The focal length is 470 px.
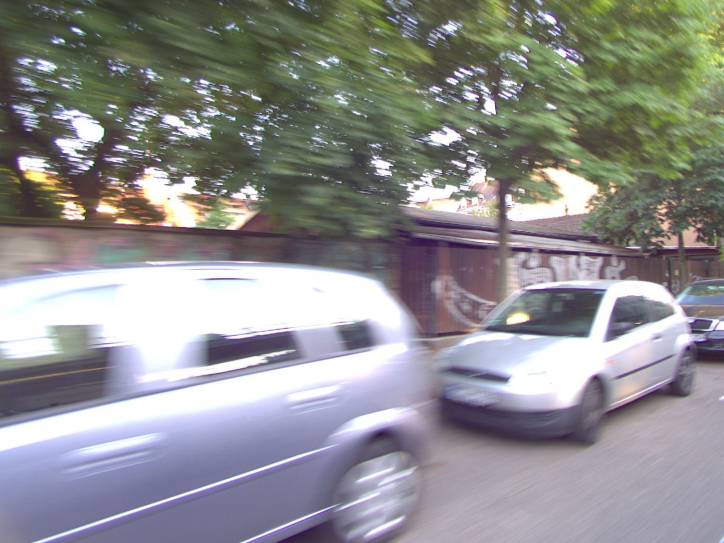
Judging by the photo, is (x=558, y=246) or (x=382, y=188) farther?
(x=558, y=246)

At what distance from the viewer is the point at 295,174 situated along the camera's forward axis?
18.6 feet

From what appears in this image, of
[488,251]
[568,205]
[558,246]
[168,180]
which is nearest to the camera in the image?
[488,251]

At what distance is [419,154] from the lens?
5731 millimetres

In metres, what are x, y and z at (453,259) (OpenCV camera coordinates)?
(1.80, -0.23, 9.24)

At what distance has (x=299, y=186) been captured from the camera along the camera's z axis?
5227 millimetres

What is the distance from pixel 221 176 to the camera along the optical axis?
5.70m

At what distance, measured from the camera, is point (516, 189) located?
6.87 meters

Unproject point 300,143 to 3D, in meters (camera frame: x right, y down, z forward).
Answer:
(-0.63, -1.27, 4.88)

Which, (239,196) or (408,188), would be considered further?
(408,188)

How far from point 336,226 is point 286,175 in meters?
0.90

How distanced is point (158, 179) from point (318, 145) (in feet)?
30.5

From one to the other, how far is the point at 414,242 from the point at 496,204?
1.74 m

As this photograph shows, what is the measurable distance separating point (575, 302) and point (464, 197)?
214 centimetres

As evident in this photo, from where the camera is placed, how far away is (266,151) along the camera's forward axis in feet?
16.6

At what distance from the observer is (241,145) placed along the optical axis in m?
5.53

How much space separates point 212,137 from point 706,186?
44.3 feet

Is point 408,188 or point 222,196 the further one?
point 408,188

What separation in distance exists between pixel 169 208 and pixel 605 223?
13945 mm

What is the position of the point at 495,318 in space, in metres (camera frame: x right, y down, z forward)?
(1.59, 0.55, 5.59)

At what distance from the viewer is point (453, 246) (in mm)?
9268

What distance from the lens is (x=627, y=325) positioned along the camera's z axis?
15.1 ft

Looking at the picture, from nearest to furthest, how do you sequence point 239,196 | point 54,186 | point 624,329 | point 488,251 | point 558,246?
1. point 624,329
2. point 239,196
3. point 54,186
4. point 488,251
5. point 558,246
